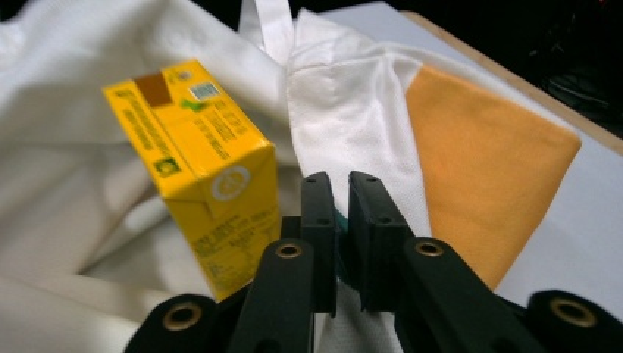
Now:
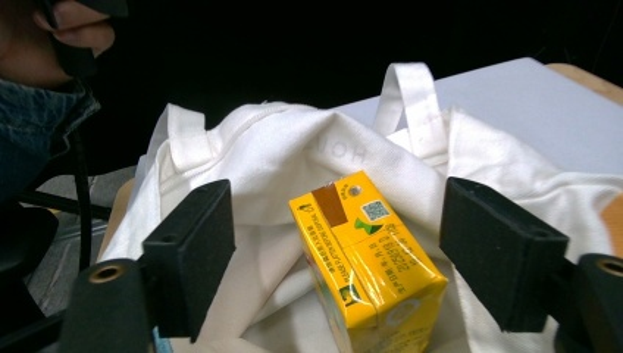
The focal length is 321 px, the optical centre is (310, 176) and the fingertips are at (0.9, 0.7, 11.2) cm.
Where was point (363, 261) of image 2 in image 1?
[186, 136]
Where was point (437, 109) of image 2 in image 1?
[291, 26]
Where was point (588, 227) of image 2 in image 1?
[396, 90]
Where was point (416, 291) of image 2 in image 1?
[241, 157]
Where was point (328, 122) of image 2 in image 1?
[160, 5]
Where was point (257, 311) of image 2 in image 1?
[101, 240]
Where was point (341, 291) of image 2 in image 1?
[158, 165]
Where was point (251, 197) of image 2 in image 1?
[68, 93]
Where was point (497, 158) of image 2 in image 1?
[333, 35]
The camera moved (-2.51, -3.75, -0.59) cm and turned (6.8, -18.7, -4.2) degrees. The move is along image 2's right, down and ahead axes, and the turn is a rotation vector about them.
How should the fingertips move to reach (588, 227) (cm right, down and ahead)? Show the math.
In image 1: (396, 90)
Lens distortion: small
Corrected for the turn = (396, 90) rotated by (-6.8, 18.7, 4.2) degrees = (526, 131)
Disparity in y = 131 - 227 = -96 px
Pixels from centre = 131 - 176 = -45 px
Depth = (focal length * move down - pixels from centre * move ahead) / disparity = (321 * (-3.75) - (-45) * (-0.59)) / (-96) = (-1203.75 - 26.55) / (-96) = -1230.3 / (-96) = 12.8 cm
Right of the camera = (x - centre x) * depth / focal length = (588 - 310) * 12.8 / 321 = 11.1 cm
Down from the camera = (y - centre y) * depth / focal length = (227 - 176) * 12.8 / 321 = 2.0 cm
From the fingertips = (right, down, depth) - fingertips = (11.1, 2.0, 12.8) - (0.9, 0.7, 11.2) = (10.2, 1.3, 1.6) cm
Between the fingers? no
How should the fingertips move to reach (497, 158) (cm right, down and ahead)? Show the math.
In image 1: (333, 35)
Lens distortion: small
Corrected for the turn = (333, 35) rotated by (-6.8, 18.7, 4.2) degrees = (451, 75)
Disparity in y = 75 - 158 = -83 px
Pixels from centre = 75 - 176 = -101 px
Depth = (focal length * move down - pixels from centre * move ahead) / disparity = (321 * (-3.75) - (-101) * (-0.59)) / (-83) = (-1203.75 - 59.59) / (-83) = -1263.34 / (-83) = 15.2 cm
Right of the camera = (x - centre x) * depth / focal length = (497 - 310) * 15.2 / 321 = 8.9 cm
Down from the camera = (y - centre y) * depth / focal length = (158 - 176) * 15.2 / 321 = -0.9 cm
From the fingertips = (right, down, depth) - fingertips = (8.9, -0.9, 15.2) - (0.9, 0.7, 11.2) = (8.0, -1.6, 4.0) cm
Between the fingers? no
